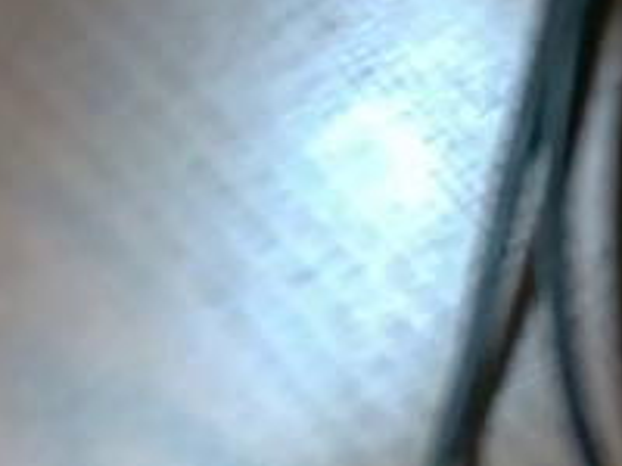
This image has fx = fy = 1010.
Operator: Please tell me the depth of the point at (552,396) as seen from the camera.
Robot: That's 6.3in.
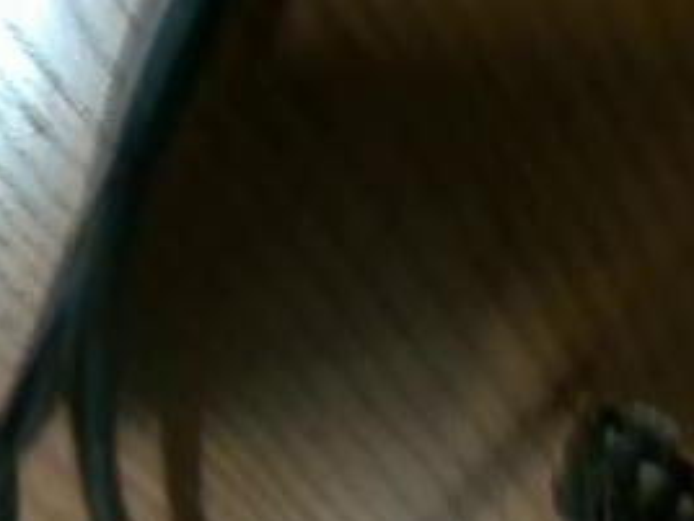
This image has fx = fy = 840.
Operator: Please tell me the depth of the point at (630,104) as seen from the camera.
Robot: That's 3.2in.
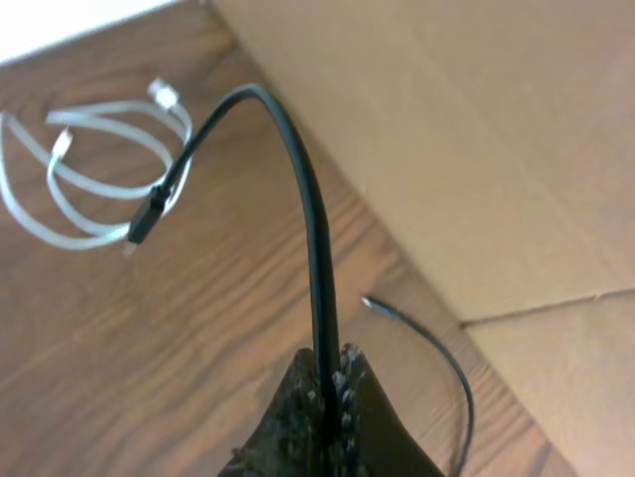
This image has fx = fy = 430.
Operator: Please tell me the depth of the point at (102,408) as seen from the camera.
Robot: That's 11.8in.
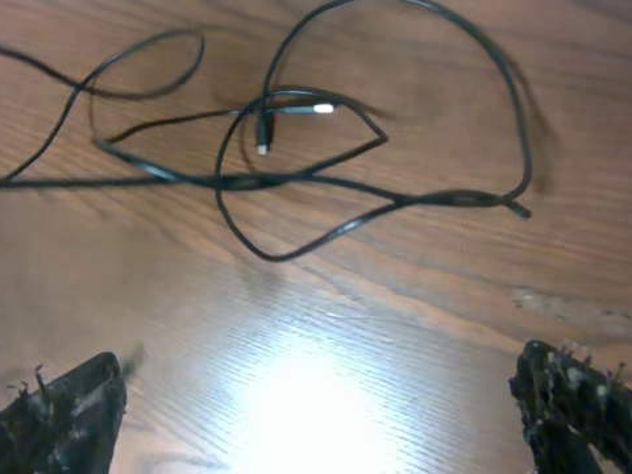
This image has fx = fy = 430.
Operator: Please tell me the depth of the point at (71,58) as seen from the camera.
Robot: That's 17.5in.
